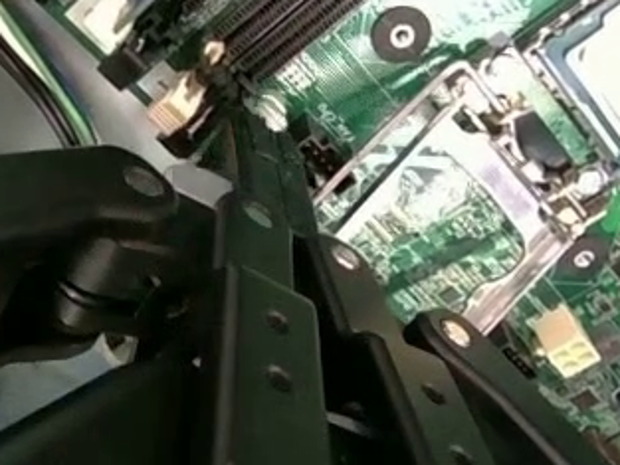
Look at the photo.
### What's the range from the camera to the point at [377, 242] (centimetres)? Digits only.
19.3

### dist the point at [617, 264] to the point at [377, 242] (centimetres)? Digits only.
5.9

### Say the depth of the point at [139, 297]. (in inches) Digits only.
4.3

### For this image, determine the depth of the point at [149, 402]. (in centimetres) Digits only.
8.2

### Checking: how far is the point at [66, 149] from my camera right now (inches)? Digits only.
4.2

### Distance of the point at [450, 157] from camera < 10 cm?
No

